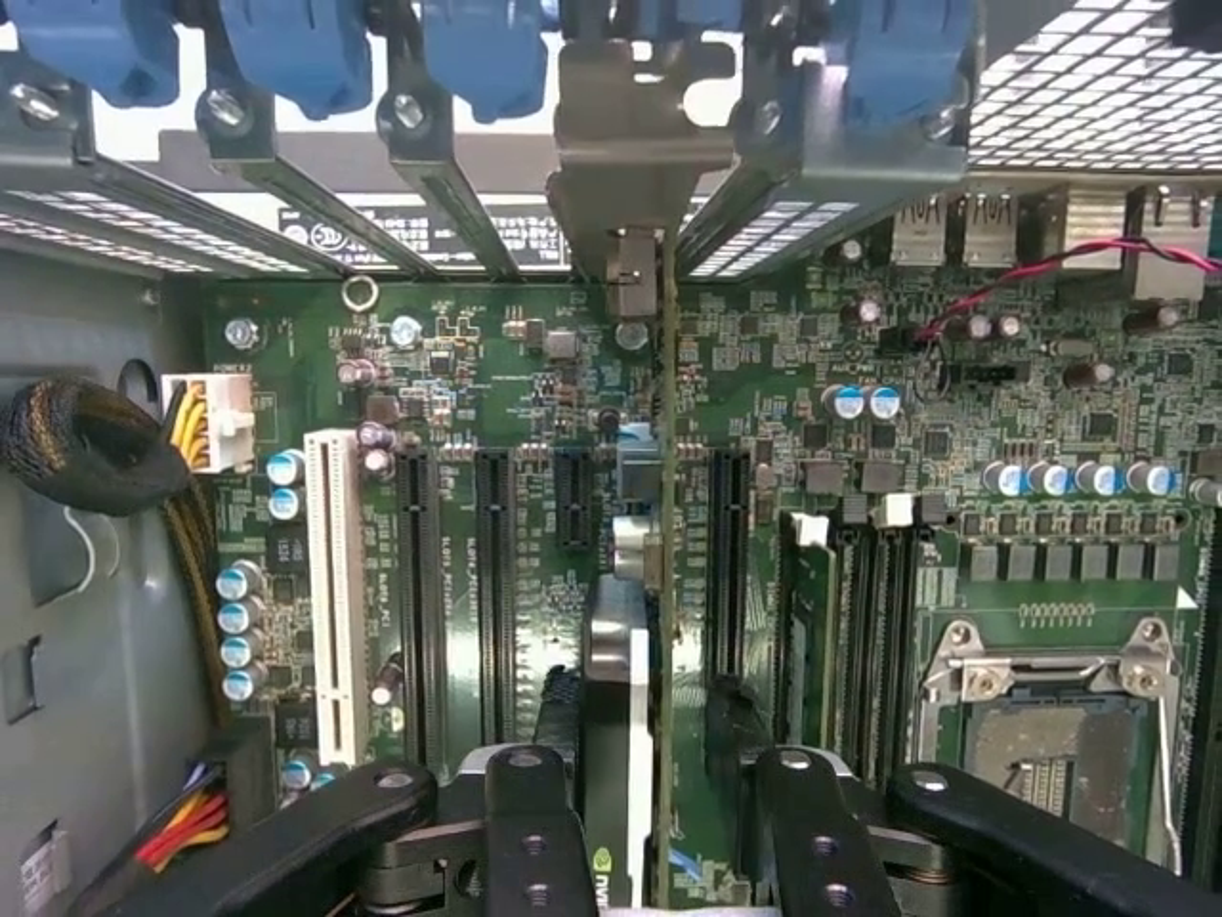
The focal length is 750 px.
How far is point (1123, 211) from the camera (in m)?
0.17
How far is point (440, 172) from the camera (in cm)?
9.3
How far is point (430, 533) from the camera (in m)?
0.20
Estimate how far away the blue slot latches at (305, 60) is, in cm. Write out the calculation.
Physical size ≈ 1.3 cm
Edge pixels: (235, 60), (371, 60)
Size in pixels = 371 − 235 = 136 px
Distance from the camera = focal length × physical size ÷ size in pixels = 750 × 1.3 ÷ 136 = 7.2 cm
